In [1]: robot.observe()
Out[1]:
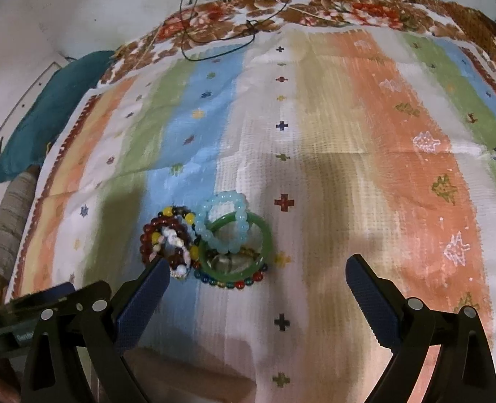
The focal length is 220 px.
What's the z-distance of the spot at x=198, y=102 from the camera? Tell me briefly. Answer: 35.6 centimeters.
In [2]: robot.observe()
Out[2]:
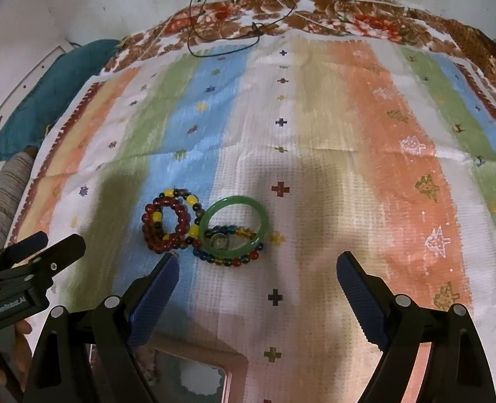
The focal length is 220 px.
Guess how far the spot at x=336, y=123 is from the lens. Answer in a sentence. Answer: It's roughly 27.7 centimeters from the lens.
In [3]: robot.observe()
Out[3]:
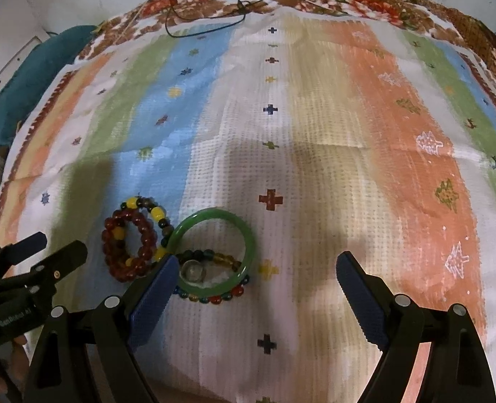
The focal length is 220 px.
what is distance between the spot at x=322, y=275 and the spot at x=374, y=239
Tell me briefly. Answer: About 5.3 centimeters.
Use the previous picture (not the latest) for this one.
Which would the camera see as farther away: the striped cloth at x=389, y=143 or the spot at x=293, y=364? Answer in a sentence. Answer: The striped cloth at x=389, y=143 is more distant.
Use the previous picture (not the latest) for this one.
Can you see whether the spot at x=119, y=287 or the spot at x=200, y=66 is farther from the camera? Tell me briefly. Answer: Looks like the spot at x=200, y=66.
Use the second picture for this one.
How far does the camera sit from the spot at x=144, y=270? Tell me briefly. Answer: 23.1 centimeters or so.
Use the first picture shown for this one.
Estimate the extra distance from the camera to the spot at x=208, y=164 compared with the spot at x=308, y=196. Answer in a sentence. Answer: The spot at x=208, y=164 is farther by 6.0 centimeters.
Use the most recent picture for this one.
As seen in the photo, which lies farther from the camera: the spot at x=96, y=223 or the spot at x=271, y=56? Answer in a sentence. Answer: The spot at x=271, y=56 is more distant.
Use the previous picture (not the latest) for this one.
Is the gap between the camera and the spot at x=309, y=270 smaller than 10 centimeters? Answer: No
